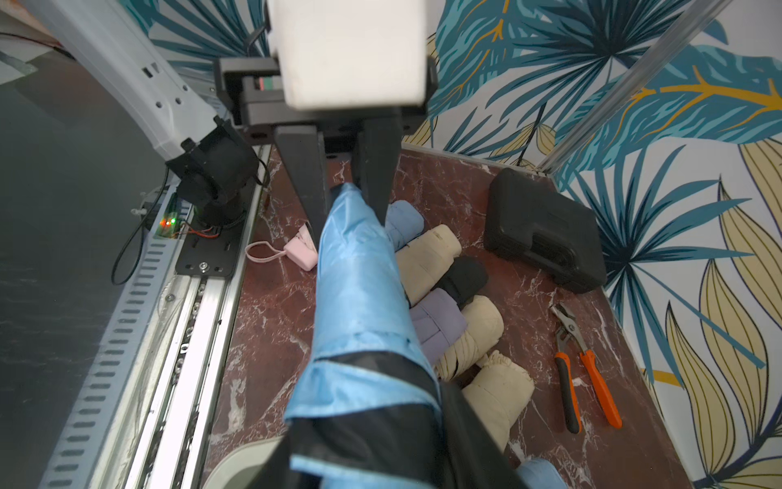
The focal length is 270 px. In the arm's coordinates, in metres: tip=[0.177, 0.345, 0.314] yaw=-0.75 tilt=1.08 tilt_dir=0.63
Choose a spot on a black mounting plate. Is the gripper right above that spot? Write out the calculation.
Black mounting plate: pixel (207, 254)
Spot straight below the gripper: (385, 397)
Error right in the image ≈ -0.165 m
Error up in the image ≈ 0.188 m
Image right, in the arm's axes = (cos(yaw), sin(yaw)) = (cos(-0.75), sin(-0.75)) = (0.732, -0.682)
Image up, in the arm's axes = (-sin(yaw), cos(yaw)) = (0.682, 0.732)
Move = error right · image right + error up · image up = -0.165 · (0.732, -0.682) + 0.188 · (0.682, 0.732) = (0.007, 0.250) m
Target = tip + move = (0.177, 0.345) + (0.007, 0.250) = (0.184, 0.595) m
Length of the move = √(0.007² + 0.250²) = 0.250 m
Lined up (within 0.02 m)? 0.250 ≥ 0.02, so no
